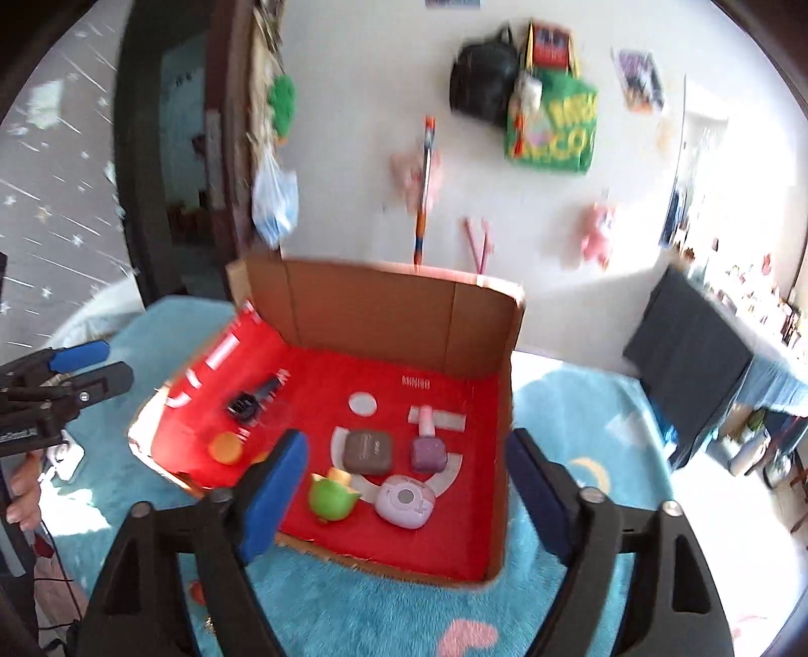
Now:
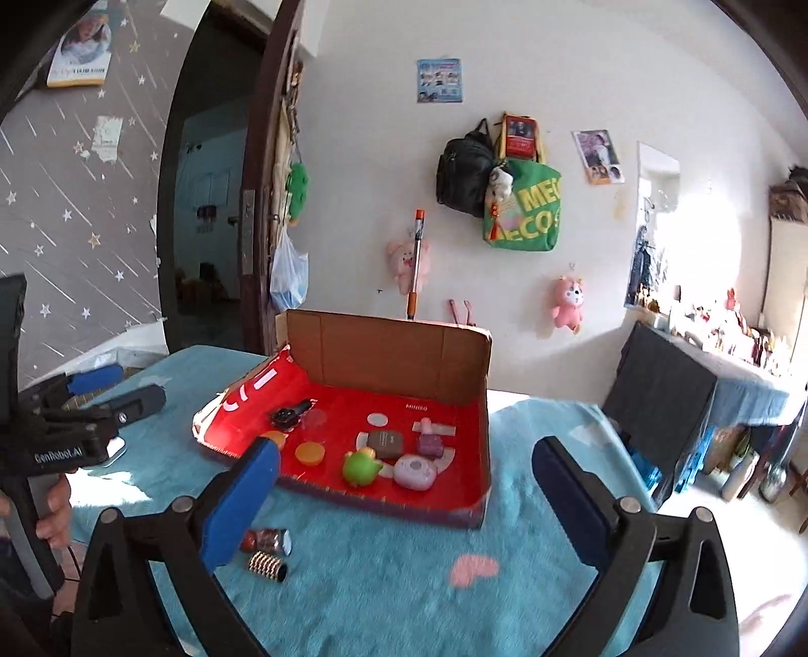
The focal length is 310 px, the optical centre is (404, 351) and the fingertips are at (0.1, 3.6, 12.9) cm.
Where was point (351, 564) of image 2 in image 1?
[320, 626]
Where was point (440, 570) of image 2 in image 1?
[426, 638]
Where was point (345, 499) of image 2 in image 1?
[311, 545]
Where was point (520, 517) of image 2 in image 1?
[534, 566]
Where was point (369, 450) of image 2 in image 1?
[344, 473]
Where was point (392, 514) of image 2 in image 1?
[371, 569]
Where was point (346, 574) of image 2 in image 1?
[314, 639]
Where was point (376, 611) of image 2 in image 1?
out of view
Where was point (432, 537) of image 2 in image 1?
[420, 595]
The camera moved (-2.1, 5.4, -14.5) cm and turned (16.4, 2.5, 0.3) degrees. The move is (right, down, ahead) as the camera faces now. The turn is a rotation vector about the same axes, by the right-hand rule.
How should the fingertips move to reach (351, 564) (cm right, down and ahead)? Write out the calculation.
Match in image 1: (320, 626)
Lens distortion: too large to triangulate
Depth ≈ 23.9 cm
Right of the camera ≈ -5.0 cm
Down from the camera ≈ 20.1 cm
Offset = (right, down, depth) − fingertips = (-5.0, 20.1, 23.9) − (0.1, 3.6, 12.9) = (-5.1, 16.5, 11.0) cm
Would closing now pinch that exact spot? no
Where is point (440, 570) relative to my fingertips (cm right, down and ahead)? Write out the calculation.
Match in image 1: (426, 638)
Lens distortion: too large to triangulate
Depth ≈ 23.8 cm
Right of the camera ≈ 3.3 cm
Down from the camera ≈ 20.7 cm
Offset = (right, down, depth) − fingertips = (3.3, 20.7, 23.8) − (0.1, 3.6, 12.9) = (3.2, 17.1, 10.9) cm
Would closing now pinch that exact spot? no
